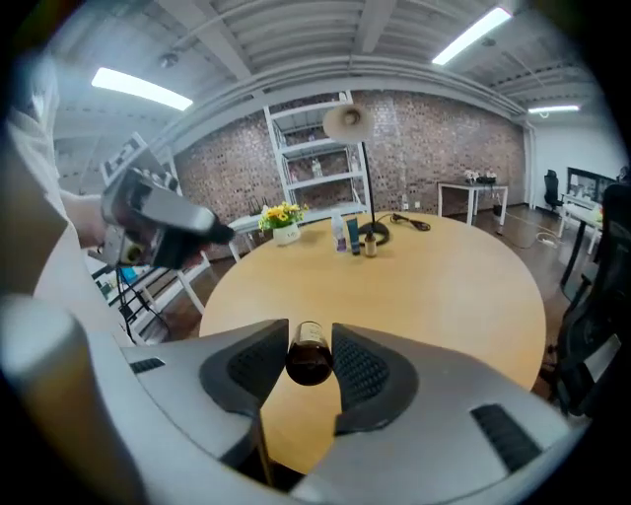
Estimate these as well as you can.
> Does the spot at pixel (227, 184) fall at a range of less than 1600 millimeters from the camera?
No.
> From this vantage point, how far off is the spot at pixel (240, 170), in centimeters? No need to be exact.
Estimated at 220 centimeters.
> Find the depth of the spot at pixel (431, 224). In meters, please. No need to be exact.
I'd estimate 0.53 meters.
